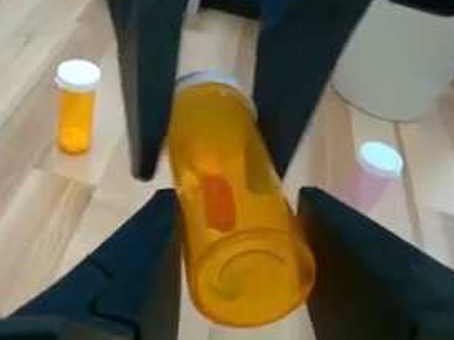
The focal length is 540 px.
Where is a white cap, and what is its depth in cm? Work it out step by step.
Position in the image: (77, 72)
Edges: (57, 76), (100, 76)
Apparent span = 100 - 57 = 43 px
Real span ≈ 2.6 cm
Depth = focal length * real span / apparent span = 540 * 2.6 / 43 = 32.7 cm
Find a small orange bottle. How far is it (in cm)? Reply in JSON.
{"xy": [251, 262], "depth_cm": 9.1}
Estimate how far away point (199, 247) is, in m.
0.09
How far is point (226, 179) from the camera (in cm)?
10.5
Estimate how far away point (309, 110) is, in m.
0.13
